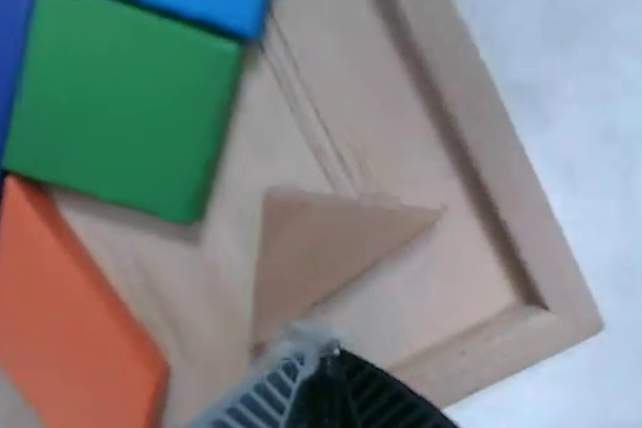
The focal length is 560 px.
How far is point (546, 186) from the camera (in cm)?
12.4
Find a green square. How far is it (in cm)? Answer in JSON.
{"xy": [121, 98], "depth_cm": 10.9}
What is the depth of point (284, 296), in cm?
12.6
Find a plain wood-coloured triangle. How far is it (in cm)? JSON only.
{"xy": [335, 241], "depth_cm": 12.3}
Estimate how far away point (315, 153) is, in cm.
11.9
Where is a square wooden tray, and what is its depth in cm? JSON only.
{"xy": [509, 227], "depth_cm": 12.4}
